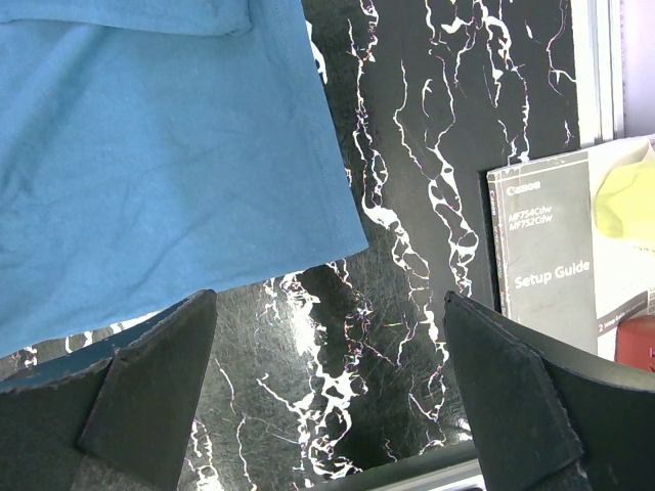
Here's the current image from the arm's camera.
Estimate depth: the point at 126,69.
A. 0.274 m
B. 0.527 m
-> A
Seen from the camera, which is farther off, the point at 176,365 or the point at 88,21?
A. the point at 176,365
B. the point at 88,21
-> B
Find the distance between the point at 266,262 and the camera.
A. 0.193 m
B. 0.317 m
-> B
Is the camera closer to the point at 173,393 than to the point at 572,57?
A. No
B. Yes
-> B
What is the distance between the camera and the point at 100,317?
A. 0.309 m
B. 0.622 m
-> A
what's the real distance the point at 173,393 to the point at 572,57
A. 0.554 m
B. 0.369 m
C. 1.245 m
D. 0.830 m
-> B
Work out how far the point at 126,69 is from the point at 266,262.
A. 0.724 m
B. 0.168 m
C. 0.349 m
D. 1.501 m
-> B
